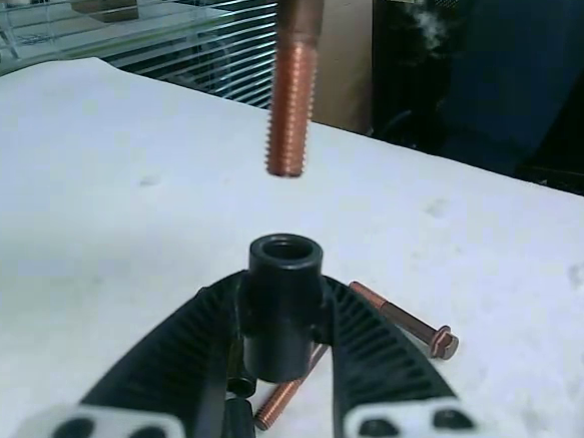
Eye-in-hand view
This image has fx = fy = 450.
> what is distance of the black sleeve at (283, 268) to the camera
Around 11.4 cm.
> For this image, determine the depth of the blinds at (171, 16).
Around 92.8 cm.
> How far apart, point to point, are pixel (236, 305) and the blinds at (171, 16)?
Around 94.6 cm.
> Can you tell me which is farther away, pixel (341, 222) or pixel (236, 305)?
Pixel (341, 222).
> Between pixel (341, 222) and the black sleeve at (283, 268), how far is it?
Around 23.0 cm.
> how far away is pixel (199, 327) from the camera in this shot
Around 10.5 cm.
